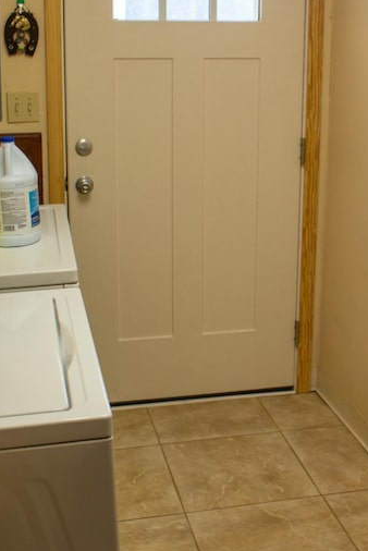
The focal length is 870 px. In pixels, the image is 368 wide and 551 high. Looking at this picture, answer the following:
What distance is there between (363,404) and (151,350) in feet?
2.77

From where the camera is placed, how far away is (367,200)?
301 cm

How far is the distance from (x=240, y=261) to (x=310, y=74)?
0.78 meters

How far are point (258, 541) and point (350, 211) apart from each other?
1.23 meters

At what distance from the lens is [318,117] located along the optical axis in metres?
3.30

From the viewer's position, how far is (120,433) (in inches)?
129

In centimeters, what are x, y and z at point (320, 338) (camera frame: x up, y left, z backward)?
(-26, -56, -355)

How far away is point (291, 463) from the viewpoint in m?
3.06

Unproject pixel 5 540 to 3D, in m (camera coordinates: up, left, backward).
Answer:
(-0.44, 0.30, -1.50)

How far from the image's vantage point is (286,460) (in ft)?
10.1

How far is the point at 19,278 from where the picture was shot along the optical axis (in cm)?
224

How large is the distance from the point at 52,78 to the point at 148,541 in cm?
159

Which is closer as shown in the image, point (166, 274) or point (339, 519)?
point (339, 519)

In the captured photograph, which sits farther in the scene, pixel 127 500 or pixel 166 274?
pixel 166 274

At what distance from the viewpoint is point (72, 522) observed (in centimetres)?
152

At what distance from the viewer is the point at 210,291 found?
3.43 metres

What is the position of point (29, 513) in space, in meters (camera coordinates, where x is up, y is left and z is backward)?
(-0.40, 0.26, -1.50)

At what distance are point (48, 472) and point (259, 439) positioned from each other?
5.96 feet

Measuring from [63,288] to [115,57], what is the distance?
46.8 inches

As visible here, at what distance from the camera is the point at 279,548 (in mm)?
2589

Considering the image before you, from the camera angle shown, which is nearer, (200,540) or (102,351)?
(200,540)
